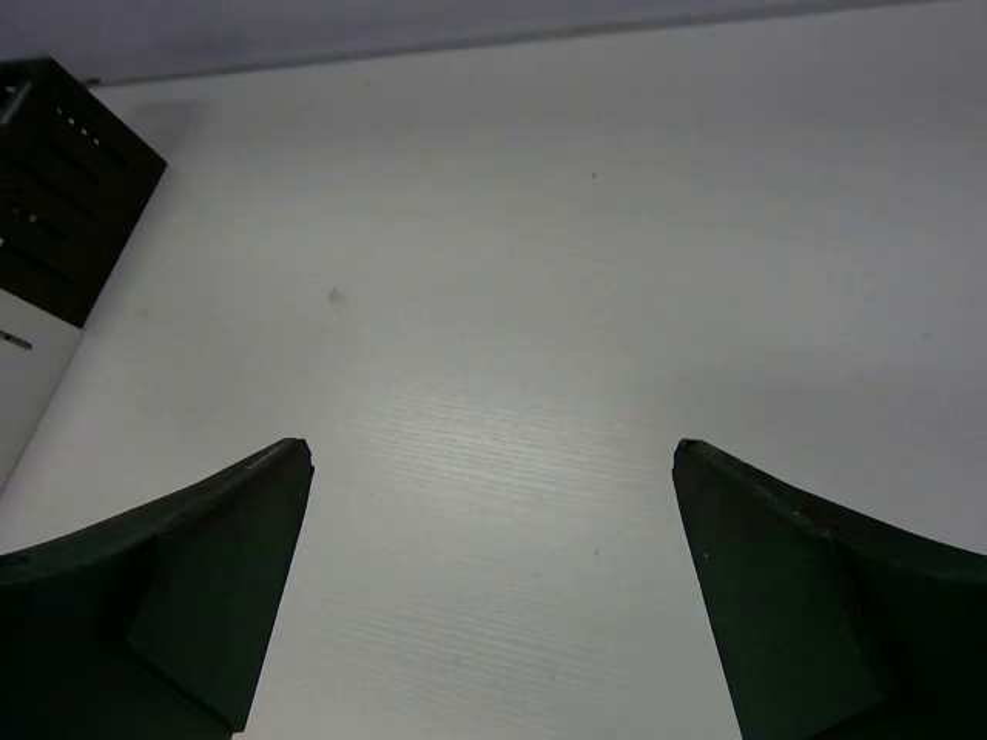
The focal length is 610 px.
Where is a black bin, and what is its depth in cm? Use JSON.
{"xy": [70, 162], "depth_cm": 51.8}
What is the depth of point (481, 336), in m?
0.413
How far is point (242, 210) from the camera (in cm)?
54.2
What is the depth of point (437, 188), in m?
0.481
